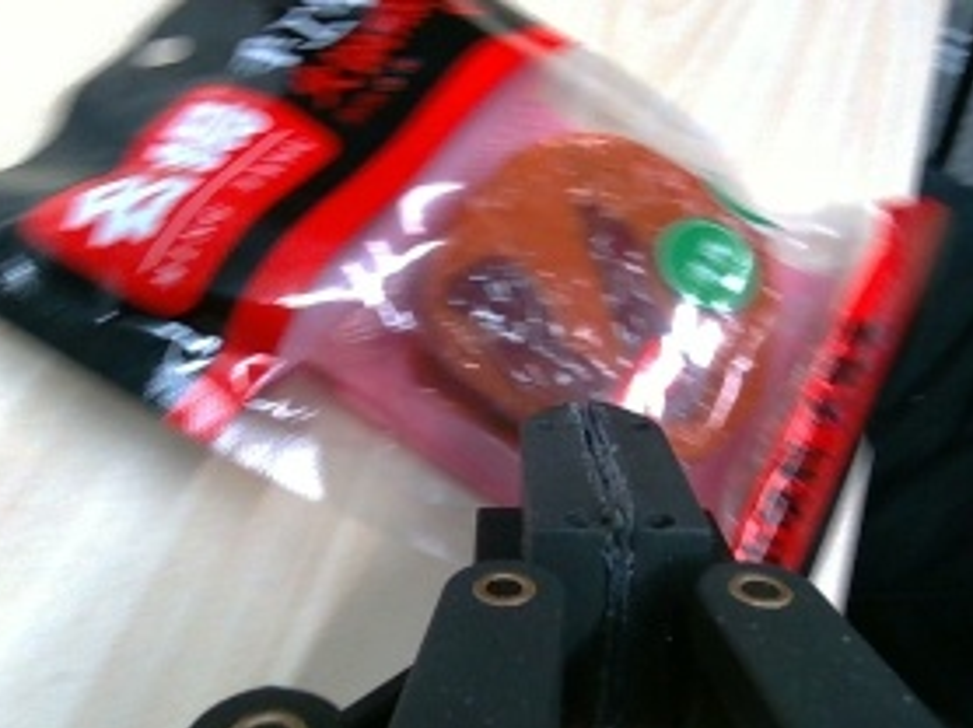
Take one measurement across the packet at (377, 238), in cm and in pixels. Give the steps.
Actual span ≈ 15.1 cm
Edges: (73, 92), (843, 461)
Span in pixels = √((843 - 73)² + (461 - 92)²) = 854 px
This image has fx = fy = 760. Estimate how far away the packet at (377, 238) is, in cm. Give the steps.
Distance from the camera = focal length × actual span / span in pixels = 760 × 15.1 / 854 = 13.4 cm
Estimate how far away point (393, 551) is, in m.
0.124
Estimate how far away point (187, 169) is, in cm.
12.1
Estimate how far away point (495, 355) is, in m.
0.121
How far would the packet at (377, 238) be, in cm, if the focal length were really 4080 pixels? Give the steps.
Distance from the camera = focal length × actual span / span in pixels = 4080 × 15.1 / 854 = 72.1 cm
